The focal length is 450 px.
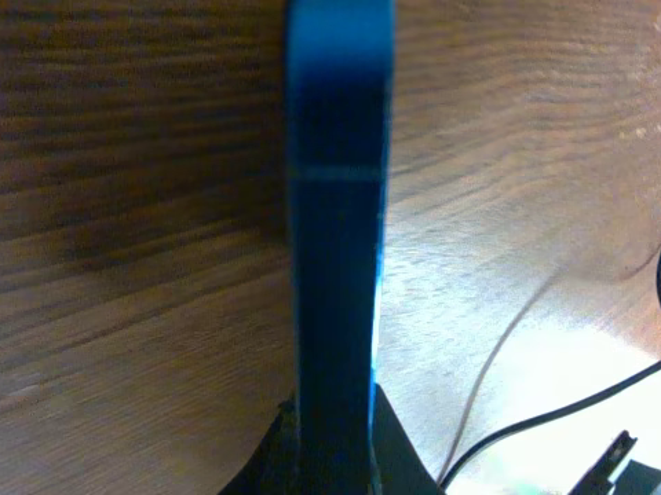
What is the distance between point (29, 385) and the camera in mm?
89

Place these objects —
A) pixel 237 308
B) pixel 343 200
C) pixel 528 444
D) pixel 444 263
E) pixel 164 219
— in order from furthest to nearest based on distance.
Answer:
pixel 528 444
pixel 444 263
pixel 237 308
pixel 164 219
pixel 343 200

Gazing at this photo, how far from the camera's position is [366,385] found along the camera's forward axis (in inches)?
2.41

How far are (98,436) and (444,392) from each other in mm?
145

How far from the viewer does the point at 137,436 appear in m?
0.109

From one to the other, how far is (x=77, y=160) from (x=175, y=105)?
2.0 cm

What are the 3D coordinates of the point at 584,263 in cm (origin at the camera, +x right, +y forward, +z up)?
(14.6, 24.9, -0.9)

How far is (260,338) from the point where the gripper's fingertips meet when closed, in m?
0.034

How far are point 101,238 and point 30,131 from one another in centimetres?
2.2

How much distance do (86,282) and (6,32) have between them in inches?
1.71

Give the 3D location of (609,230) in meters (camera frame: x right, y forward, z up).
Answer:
(0.164, 0.254, 0.010)

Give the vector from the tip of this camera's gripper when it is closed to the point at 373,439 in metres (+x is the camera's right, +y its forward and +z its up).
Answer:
(0.004, -0.028, 0.005)

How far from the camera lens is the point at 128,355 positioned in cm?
9.9

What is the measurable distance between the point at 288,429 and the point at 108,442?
0.190 feet

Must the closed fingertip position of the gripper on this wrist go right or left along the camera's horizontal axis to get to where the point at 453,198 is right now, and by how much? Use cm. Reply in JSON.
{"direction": "right", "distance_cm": 3.8}

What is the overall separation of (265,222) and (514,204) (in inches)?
4.42

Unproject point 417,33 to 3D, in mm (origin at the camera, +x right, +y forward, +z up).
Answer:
(22, 113, 55)

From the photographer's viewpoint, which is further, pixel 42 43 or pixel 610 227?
pixel 610 227

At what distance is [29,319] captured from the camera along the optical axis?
84 mm

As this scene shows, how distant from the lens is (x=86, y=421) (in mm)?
99

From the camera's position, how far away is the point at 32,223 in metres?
0.078

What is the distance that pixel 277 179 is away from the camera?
10.4 cm

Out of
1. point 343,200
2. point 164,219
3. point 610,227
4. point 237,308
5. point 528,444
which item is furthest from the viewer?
point 528,444

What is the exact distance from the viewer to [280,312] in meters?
0.121

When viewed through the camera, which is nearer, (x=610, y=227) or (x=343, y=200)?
(x=343, y=200)

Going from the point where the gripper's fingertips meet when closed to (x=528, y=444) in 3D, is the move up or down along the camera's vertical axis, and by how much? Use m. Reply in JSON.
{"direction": "down", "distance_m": 0.113}

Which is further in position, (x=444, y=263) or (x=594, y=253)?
(x=594, y=253)
